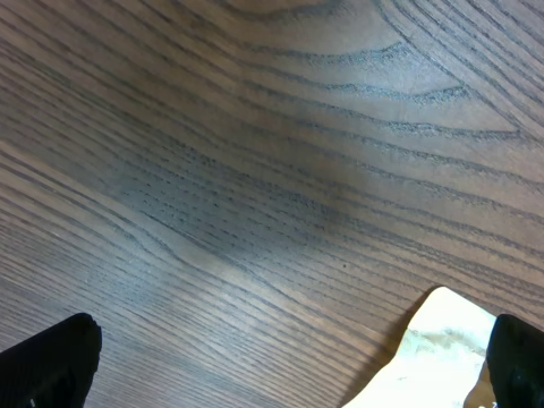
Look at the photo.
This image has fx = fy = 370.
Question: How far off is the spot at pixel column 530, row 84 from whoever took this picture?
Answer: Looking through the camera, the spot at pixel column 530, row 84 is about 14.7 cm away.

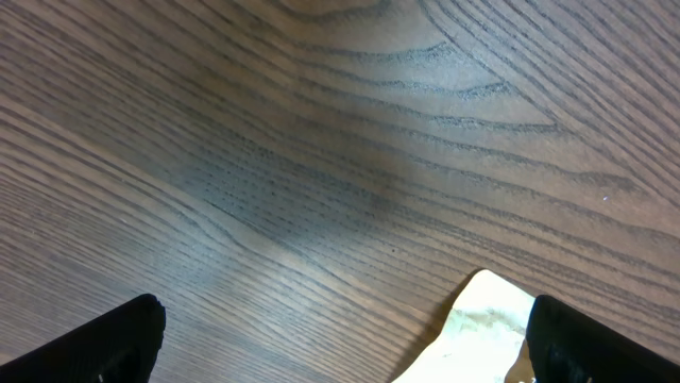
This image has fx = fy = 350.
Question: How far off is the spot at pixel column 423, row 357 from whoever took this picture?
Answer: Looking through the camera, the spot at pixel column 423, row 357 is about 21.1 cm away.

